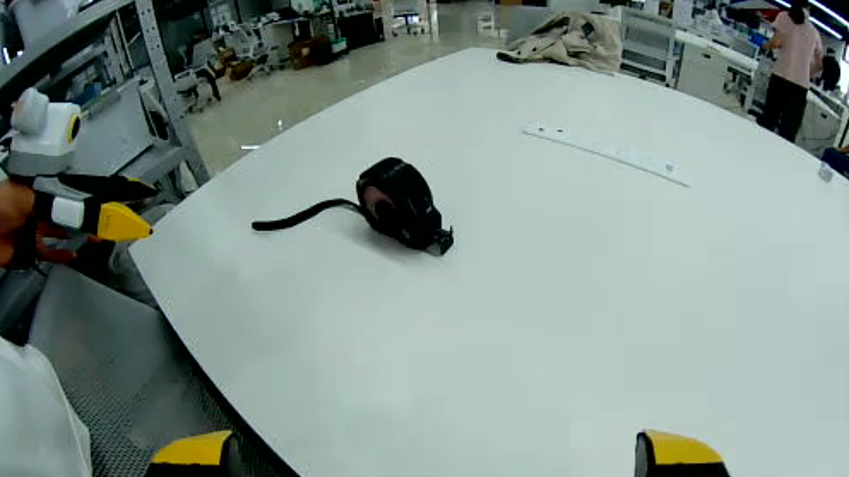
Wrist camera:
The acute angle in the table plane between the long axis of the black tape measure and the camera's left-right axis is 9°.
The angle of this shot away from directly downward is 48°.
